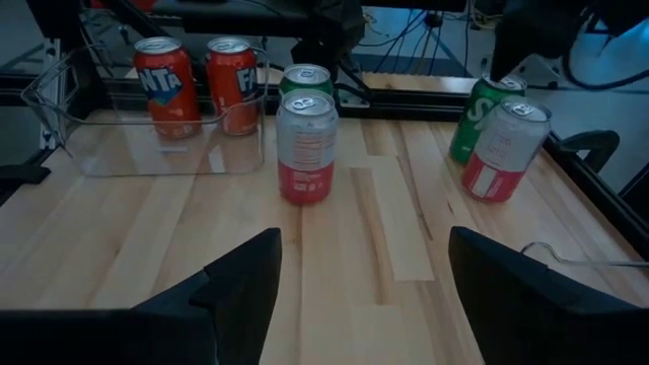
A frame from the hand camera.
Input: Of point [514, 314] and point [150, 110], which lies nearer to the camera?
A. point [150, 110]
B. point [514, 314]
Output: B.
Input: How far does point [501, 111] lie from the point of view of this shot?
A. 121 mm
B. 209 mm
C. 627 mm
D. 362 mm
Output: D.
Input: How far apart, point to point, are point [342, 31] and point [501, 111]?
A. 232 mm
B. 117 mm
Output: A.
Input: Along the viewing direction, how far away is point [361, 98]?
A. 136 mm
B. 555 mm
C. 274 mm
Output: B.
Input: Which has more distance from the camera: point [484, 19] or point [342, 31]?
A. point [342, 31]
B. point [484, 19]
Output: B.
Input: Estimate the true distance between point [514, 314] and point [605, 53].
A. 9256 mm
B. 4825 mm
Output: B.
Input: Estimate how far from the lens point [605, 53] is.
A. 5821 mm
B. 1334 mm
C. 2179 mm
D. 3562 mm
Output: D.
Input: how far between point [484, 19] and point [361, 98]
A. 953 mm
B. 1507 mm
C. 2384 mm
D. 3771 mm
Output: D.
